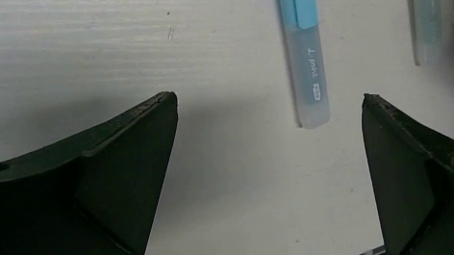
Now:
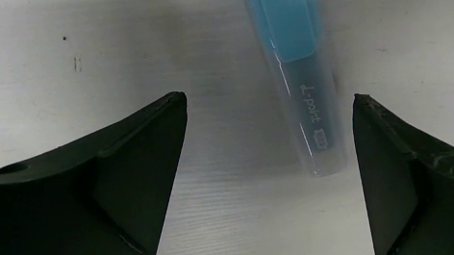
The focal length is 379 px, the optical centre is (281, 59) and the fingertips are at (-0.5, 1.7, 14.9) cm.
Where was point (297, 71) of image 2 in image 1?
[306, 38]
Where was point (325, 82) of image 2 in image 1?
[321, 47]
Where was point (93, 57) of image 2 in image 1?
[181, 29]
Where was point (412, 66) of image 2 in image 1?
[356, 50]
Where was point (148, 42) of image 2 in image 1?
[216, 21]
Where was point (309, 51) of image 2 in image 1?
[315, 22]
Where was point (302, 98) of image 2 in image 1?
[308, 58]
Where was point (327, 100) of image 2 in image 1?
[321, 60]
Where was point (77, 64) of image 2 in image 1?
[170, 34]
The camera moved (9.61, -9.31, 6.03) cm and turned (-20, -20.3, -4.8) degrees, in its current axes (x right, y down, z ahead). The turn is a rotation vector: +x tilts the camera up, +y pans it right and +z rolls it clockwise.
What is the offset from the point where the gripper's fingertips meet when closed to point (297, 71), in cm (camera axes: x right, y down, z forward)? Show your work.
In image 1: (306, 38)
Lens distortion: small
Without the rotation = (306, 38) rotated by (20, 20.3, 4.8) degrees = (469, -105)
Parallax in y = -105 - 71 = -176 px
Pixels from centre = -105 - 59 = -164 px
Depth = (focal length · move down - pixels from centre · move ahead) / parallax = (379 · (-9.31) - (-164) · 6.03) / (-176) = (-3528.49 - (-988.92)) / (-176) = -2539.57 / (-176) = 14.4 cm
Right of the camera = (x - centre x) · depth / focal length = (297 - 281) · 14.4 / 379 = 0.6 cm
Down from the camera = (y - centre y) · depth / focal length = (71 - 59) · 14.4 / 379 = 0.5 cm
From the fingertips = (right, down, depth) - fingertips = (0.6, 0.5, 14.4) - (-0.5, 1.7, 14.9) = (1.1, -1.2, -0.5) cm
If I closed now, would that point be between the fingertips? maybe
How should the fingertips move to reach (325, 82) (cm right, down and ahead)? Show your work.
In image 1: (321, 47)
Lens distortion: small
Without the rotation = (321, 47) rotated by (20, 20.3, 4.8) degrees = (487, -93)
Parallax in y = -93 - 82 = -175 px
Pixels from centre = -93 - 59 = -152 px
Depth = (focal length · move down - pixels from centre · move ahead) / parallax = (379 · (-9.31) - (-152) · 6.03) / (-175) = (-3528.49 - (-916.56)) / (-175) = -2611.93 / (-175) = 14.9 cm
Right of the camera = (x - centre x) · depth / focal length = (325 - 281) · 14.9 / 379 = 1.7 cm
Down from the camera = (y - centre y) · depth / focal length = (82 - 59) · 14.9 / 379 = 0.9 cm
From the fingertips = (right, down, depth) - fingertips = (1.7, 0.9, 14.9) - (-0.5, 1.7, 14.9) = (2.2, -0.8, 0.0) cm
If I closed now, would that point be between the fingertips? maybe
